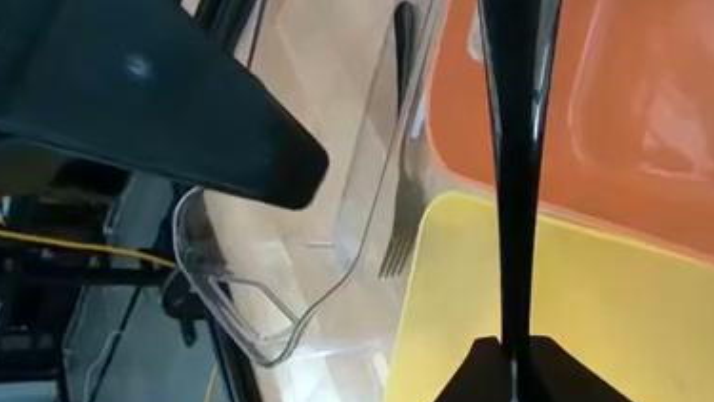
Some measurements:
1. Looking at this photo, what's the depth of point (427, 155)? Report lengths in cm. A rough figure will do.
About 37 centimetres.
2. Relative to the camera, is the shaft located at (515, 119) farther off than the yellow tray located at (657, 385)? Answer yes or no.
No.
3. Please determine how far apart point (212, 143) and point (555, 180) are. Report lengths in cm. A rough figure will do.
About 20 centimetres.
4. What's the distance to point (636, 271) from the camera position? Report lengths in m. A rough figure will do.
About 0.25 metres.
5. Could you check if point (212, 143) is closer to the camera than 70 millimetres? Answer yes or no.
No.
